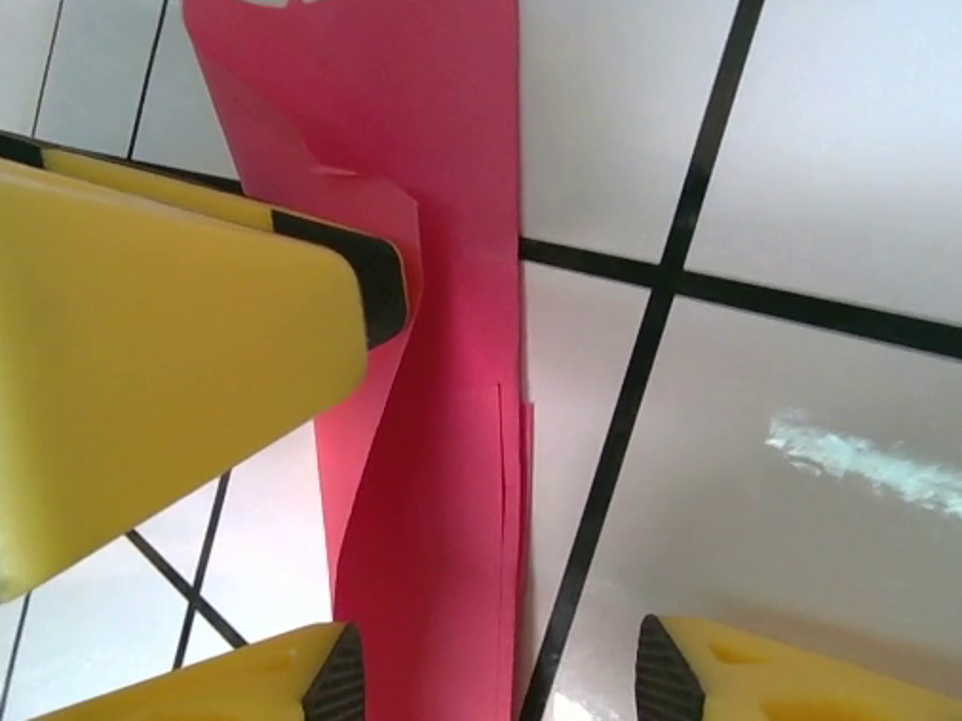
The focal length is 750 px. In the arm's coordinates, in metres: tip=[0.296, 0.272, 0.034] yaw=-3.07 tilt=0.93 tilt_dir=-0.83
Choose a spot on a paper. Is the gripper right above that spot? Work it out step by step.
Paper: at (384, 80)
Spot straight below the gripper: (602, 640)
Error right in the picture ≈ -0.042 m
Error up in the picture ≈ 0.109 m
Picture right, in the arm's axes = (cos(yaw), sin(yaw)) = (cos(-3.07), sin(-3.07)) = (-0.997, -0.072)
Picture up, in the arm's axes = (-sin(yaw), cos(yaw)) = (0.072, -0.997)
Move = error right × picture right + error up × picture up = -0.042 × (-0.997, -0.072) + 0.109 × (0.072, -0.997) = (0.050, -0.106) m
Target = tip + move = (0.296, 0.272) + (0.050, -0.106) = (0.346, 0.166) m
Distance to move = √(0.050² + (-0.106)²) = 0.117 m
Lined up (within 0.02 m)? 0.117 ≥ 0.02, so no
